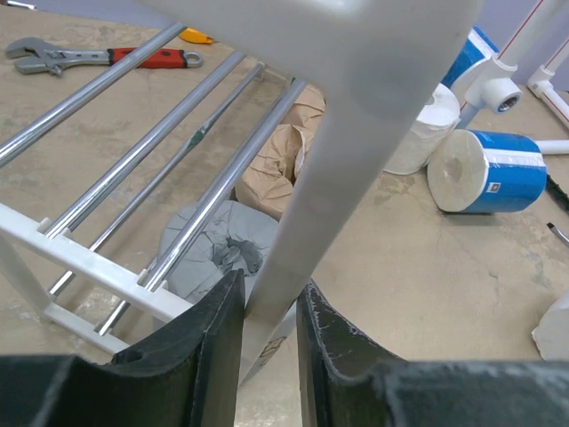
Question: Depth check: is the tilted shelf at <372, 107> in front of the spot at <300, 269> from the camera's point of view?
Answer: yes

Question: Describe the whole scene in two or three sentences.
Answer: A white rack with shiny metal rods is tilted in front of a black gripper, above a tan, worn-looking surface. Behind it are an adjustable wrench with a red and black handle, a crumpled brown paper item, a grey round object, and rolls with blue and white wrapping. White pipe-like pieces are visible at the upper right.

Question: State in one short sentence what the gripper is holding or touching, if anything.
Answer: The gripper's black fingers are closed around a white bar of the rack.

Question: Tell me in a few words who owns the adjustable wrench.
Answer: Can't tell from the photo.

